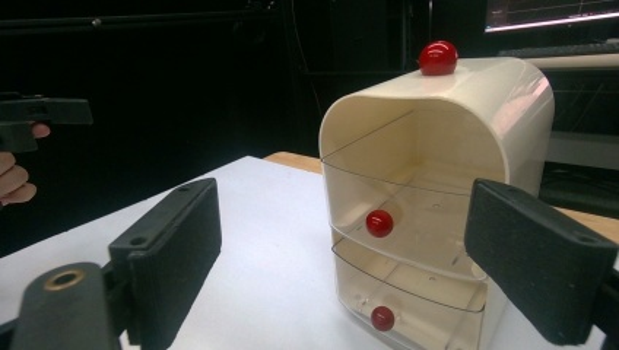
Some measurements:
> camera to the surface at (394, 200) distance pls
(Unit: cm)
19 cm.
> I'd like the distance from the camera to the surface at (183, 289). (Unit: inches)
3 in.
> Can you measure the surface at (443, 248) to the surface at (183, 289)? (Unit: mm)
169 mm.
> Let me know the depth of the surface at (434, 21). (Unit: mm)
1862 mm.
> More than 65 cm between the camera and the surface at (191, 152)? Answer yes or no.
Yes.
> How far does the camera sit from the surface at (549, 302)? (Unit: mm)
69 mm.
